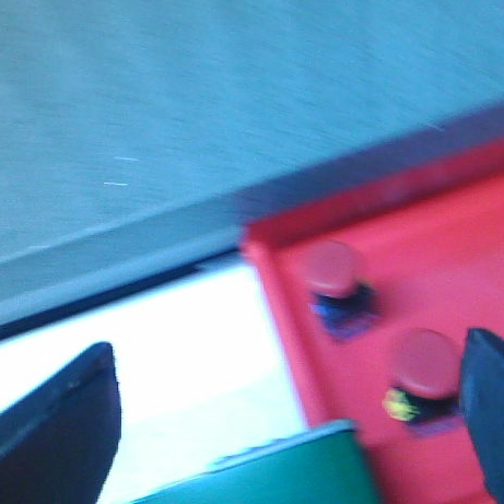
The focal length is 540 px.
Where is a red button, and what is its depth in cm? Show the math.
Position in the image: (426, 359)
Edge pixels: (426, 329), (426, 397)
Size in the image = 397 − 329 = 68 px
Physical size ≈ 3.6 cm
Distance = focal length × physical size / size in the image = 540 × 3.6 / 68 = 28.6 cm
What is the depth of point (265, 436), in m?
0.36
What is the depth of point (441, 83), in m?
0.39
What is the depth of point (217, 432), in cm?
36.3
